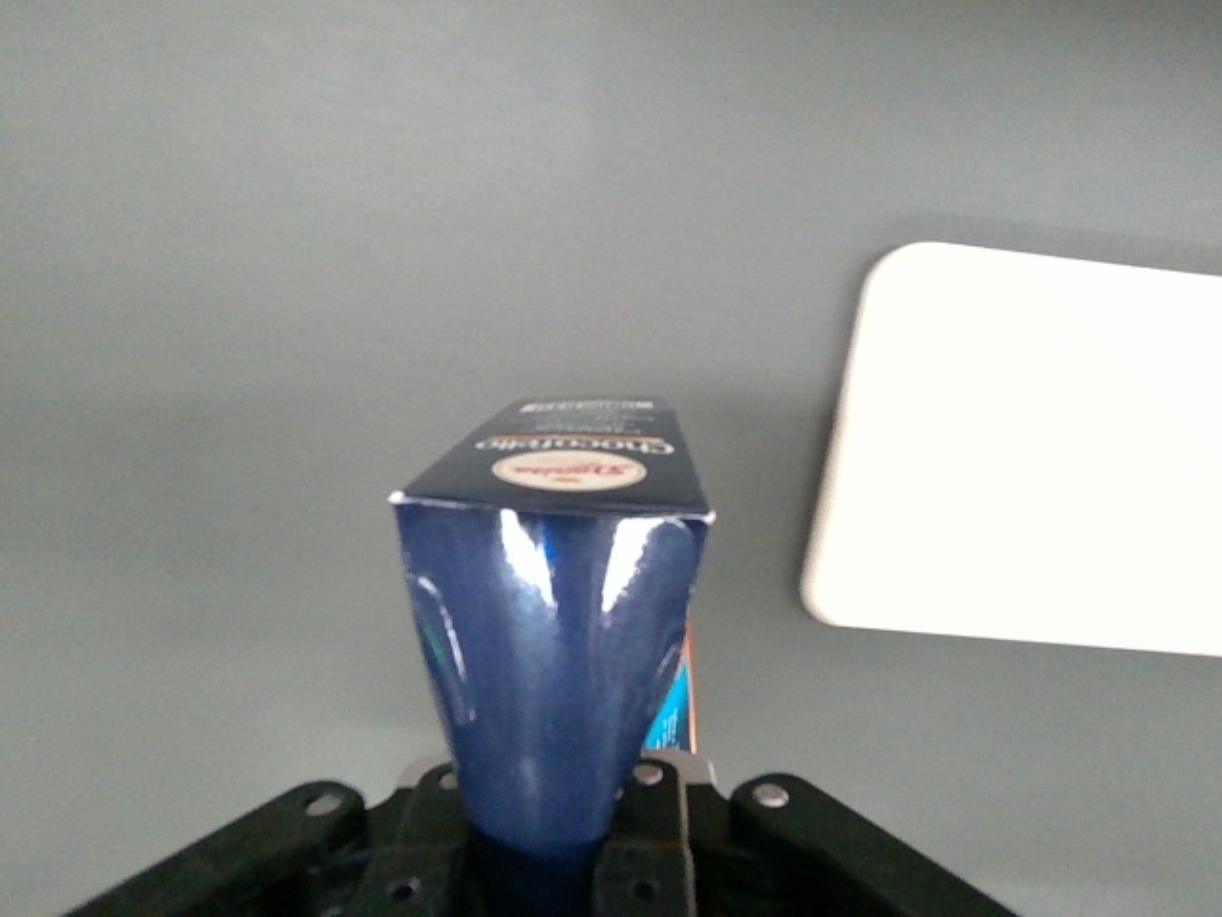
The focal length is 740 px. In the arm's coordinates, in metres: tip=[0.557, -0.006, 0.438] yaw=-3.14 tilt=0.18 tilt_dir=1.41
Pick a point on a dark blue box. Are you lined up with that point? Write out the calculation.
Dark blue box: at (552, 631)
Going straight down, the gripper lands at: (603, 412)
Error right in the image ≈ 0.005 m (measured in the arm's xy plane; from this camera angle, the point appears left of the landing spot)
Error up in the image ≈ 0.054 m (measured in the arm's xy plane; from this camera angle, the point appears below the landing spot)
Image right, in the arm's axes = (cos(yaw), sin(yaw)) = (cos(-3.14), sin(-3.14)) = (-1.000, -0.002)
Image up, in the arm's axes = (-sin(yaw), cos(yaw)) = (0.002, -1.000)
Move = error right × image right + error up × image up = 0.005 × (-1.000, -0.002) + 0.054 × (0.002, -1.000) = (-0.005, -0.054) m
New position = tip + move = (0.557, -0.006) + (-0.005, -0.054) = (0.552, -0.060) m
Distance to move = √((-0.005)² + (-0.054)²) = 0.054 m
Lined up (within 0.02 m)? 0.054 ≥ 0.02, so no
